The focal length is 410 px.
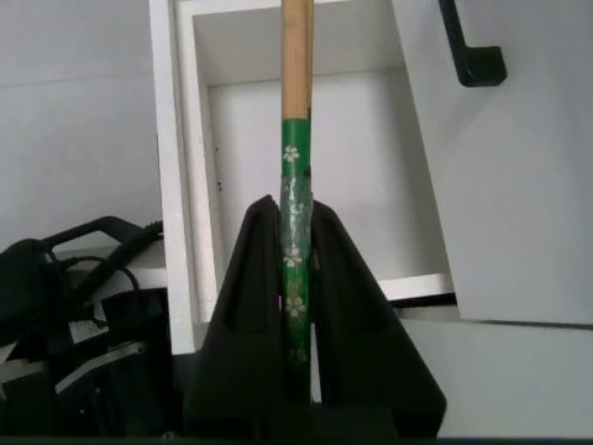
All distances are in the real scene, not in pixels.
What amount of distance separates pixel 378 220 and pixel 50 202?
33.73 inches

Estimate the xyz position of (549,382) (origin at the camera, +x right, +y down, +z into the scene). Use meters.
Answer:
(0.140, 0.089, 0.237)

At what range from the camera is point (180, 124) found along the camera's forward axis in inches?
14.30

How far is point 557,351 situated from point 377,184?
1.041 ft

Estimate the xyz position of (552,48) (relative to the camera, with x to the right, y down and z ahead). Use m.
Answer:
(0.123, -0.084, 0.207)

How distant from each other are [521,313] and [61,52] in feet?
4.001

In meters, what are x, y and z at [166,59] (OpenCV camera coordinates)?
(-0.118, -0.146, 0.355)

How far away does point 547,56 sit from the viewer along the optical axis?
210 mm

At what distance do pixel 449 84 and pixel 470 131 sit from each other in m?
0.045

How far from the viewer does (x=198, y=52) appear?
1.514ft

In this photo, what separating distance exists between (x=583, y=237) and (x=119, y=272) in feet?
2.192

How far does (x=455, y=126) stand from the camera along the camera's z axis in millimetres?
307

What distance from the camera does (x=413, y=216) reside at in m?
0.514

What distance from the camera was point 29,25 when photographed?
106.3 cm

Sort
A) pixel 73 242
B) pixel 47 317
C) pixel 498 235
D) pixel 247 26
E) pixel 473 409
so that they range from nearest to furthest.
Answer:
1. pixel 498 235
2. pixel 473 409
3. pixel 247 26
4. pixel 47 317
5. pixel 73 242

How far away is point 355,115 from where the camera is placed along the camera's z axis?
21.09 inches

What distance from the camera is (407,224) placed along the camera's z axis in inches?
20.16

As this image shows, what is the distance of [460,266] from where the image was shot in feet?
1.064

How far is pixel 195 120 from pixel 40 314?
18.67 inches

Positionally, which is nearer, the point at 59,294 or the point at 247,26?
the point at 247,26

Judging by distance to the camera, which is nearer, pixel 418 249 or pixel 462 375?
pixel 462 375

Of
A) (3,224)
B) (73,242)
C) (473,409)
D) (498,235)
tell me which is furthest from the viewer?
(3,224)

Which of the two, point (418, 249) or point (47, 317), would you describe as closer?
point (418, 249)
